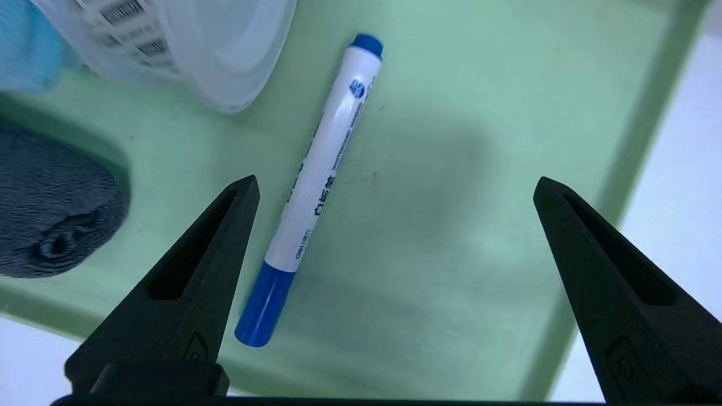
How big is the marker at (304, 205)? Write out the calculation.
True size ≈ 14.6 cm
Edges: (249, 346), (372, 36)
Size in pixels = √((372 − 249)² + (346 − 36)²) = 334 px
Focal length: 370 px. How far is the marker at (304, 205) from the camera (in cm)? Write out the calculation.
Distance from the camera = focal length × true size ÷ size in pixels = 370 × 14.6 ÷ 334 = 16.2 cm
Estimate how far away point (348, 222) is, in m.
0.179
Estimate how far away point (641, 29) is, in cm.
17.4
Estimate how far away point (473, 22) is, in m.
0.174
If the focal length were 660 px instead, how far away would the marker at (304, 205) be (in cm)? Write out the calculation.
Distance from the camera = focal length × true size ÷ size in pixels = 660 × 14.6 ÷ 334 = 28.9 cm
